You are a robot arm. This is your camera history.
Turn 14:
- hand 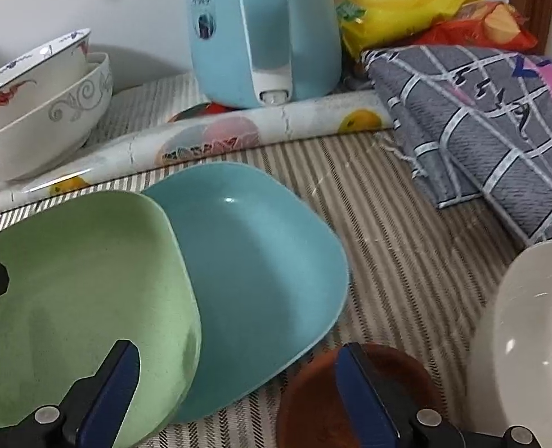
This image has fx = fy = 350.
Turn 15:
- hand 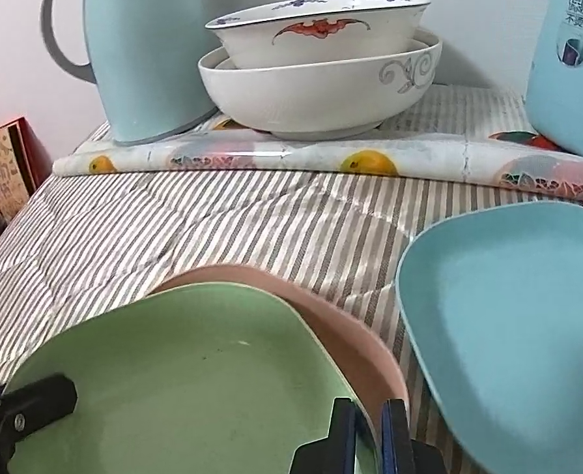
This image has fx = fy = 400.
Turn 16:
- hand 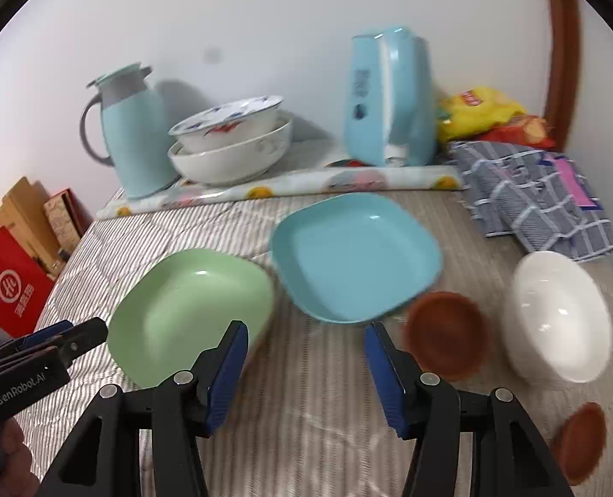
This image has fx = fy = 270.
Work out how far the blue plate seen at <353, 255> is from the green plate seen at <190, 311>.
6.6 inches

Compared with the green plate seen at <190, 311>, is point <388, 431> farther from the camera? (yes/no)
No

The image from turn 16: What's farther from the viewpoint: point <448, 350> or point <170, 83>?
Point <170, 83>

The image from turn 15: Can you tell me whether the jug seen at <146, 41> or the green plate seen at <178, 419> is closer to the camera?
The green plate

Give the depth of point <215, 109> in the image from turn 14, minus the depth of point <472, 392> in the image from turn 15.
7.0 inches

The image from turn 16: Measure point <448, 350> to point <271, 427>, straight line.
5.8 inches

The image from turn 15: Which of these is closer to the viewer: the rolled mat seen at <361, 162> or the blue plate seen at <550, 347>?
The blue plate

